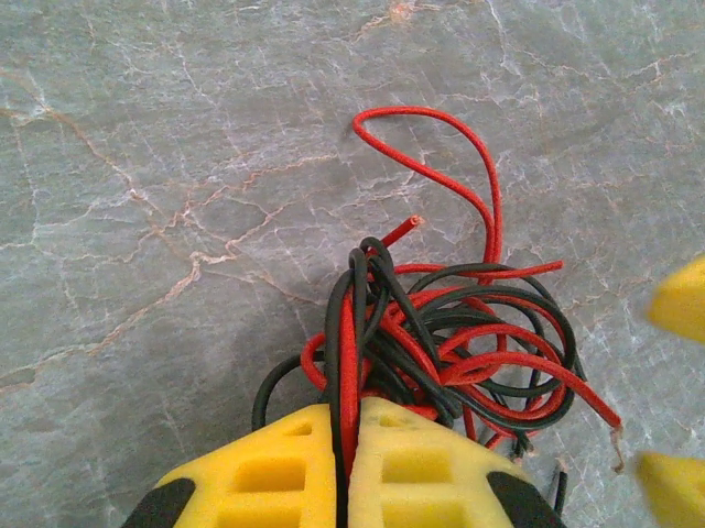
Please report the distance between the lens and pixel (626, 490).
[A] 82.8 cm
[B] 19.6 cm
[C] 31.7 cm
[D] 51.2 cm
[B]

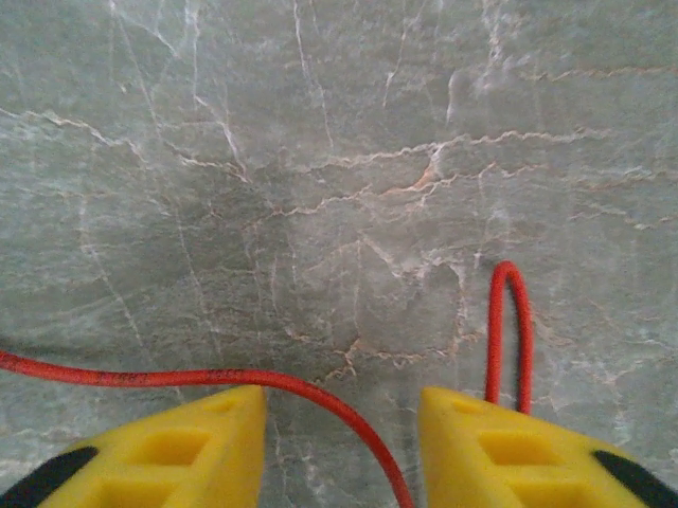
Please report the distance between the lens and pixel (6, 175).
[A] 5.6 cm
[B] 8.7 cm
[B]

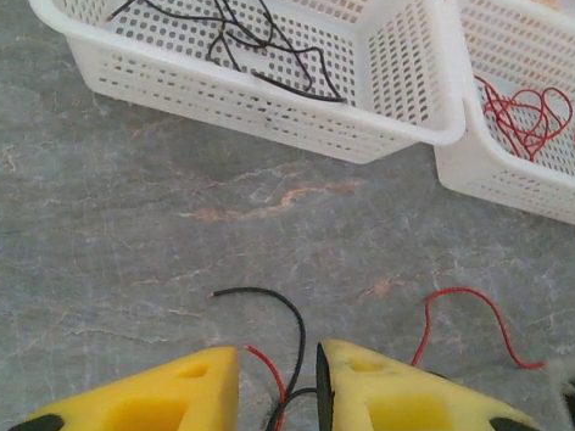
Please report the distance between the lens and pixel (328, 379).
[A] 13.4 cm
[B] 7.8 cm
[B]

